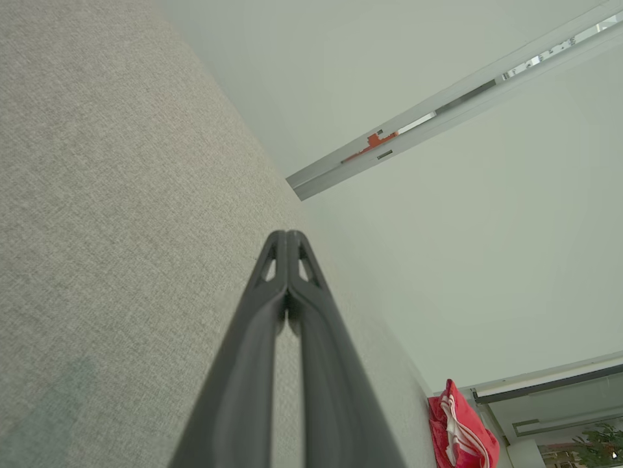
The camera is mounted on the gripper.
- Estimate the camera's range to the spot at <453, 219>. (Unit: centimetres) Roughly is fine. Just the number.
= 83
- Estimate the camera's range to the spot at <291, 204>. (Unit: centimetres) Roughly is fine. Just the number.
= 42
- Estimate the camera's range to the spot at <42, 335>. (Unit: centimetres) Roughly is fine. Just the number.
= 13
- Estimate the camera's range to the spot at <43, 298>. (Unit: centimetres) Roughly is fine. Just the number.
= 13
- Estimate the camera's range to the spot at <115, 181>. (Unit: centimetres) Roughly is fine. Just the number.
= 18
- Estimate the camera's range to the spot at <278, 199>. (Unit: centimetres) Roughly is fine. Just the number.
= 38
